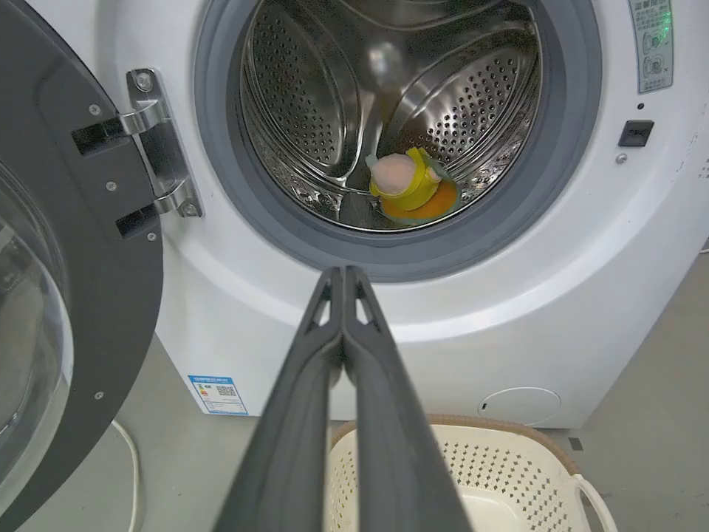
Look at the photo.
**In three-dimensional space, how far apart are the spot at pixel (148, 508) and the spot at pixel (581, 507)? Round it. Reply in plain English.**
Looks like 0.58 metres.

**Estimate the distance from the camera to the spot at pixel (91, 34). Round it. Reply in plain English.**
Its depth is about 0.26 metres.

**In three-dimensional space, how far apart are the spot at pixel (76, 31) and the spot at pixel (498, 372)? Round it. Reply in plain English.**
About 0.56 metres apart.

